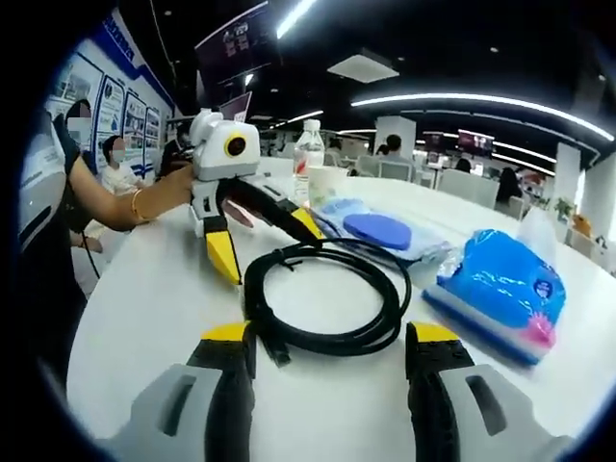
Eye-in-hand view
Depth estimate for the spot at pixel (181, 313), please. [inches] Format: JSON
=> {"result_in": 4.7}
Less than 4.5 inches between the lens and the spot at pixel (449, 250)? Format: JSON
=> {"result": false}
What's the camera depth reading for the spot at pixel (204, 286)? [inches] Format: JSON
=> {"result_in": 6.2}
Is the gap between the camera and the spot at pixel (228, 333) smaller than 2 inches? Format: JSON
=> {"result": false}
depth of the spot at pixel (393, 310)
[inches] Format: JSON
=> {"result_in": 5.5}
